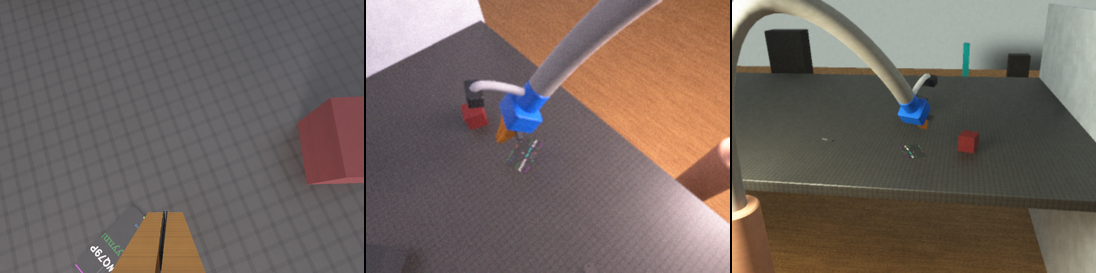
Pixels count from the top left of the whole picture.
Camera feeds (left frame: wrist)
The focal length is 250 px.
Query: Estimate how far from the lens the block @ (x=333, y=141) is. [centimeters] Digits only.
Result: 14.4
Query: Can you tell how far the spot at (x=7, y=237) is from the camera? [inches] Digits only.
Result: 6.8
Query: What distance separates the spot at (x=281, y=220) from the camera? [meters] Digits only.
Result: 0.172
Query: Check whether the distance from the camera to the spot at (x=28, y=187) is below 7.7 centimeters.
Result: Nope.
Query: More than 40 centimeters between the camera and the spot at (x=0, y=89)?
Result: Nope.
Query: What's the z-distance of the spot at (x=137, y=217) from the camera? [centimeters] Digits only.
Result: 17.4
